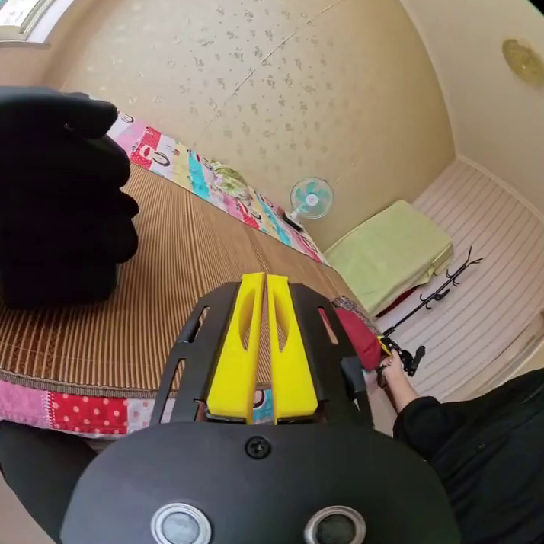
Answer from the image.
Question: how far away is the spot at pixel (x=152, y=210) from the camera in this shot
Answer: roughly 65.7 cm

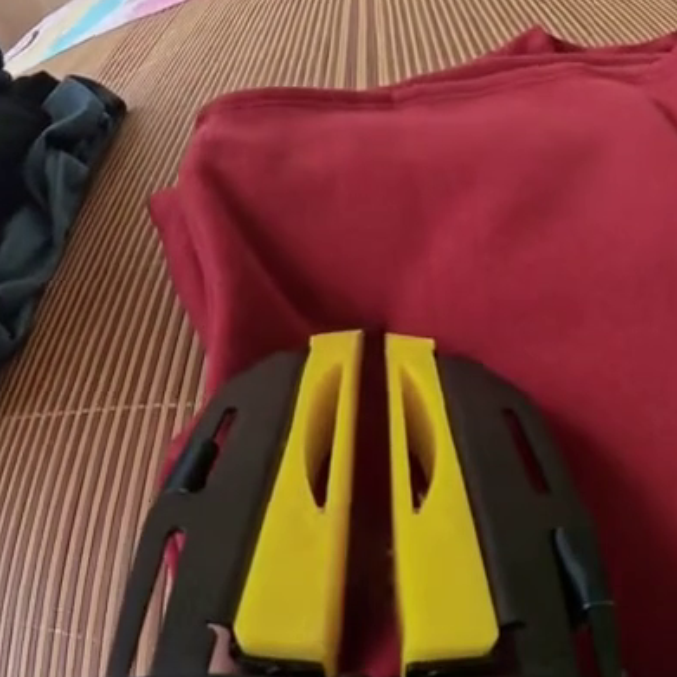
Question: how far away is the spot at pixel (x=68, y=449) from the camera in this shot
Answer: roughly 21.2 cm

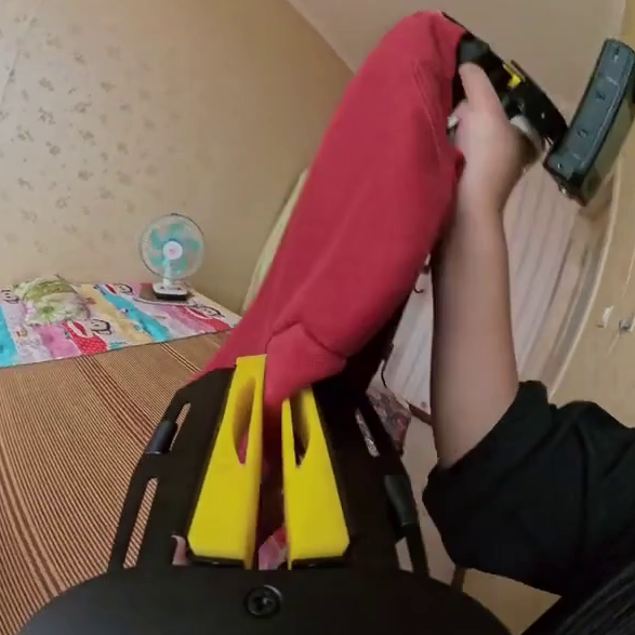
Question: how far away is the spot at pixel (x=540, y=296) from the camera in this shot
Answer: roughly 231.3 cm

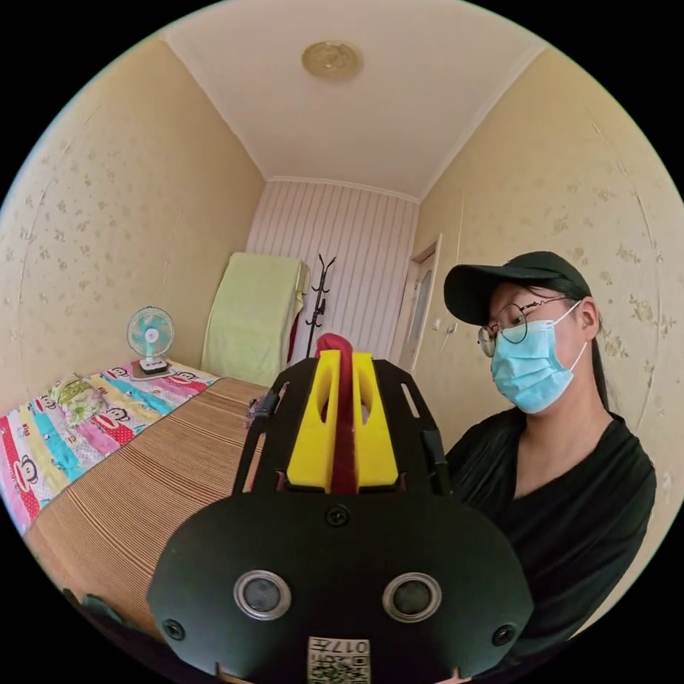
Question: how far away is the spot at pixel (x=226, y=446) from the camera in this shot
Answer: roughly 84.3 cm

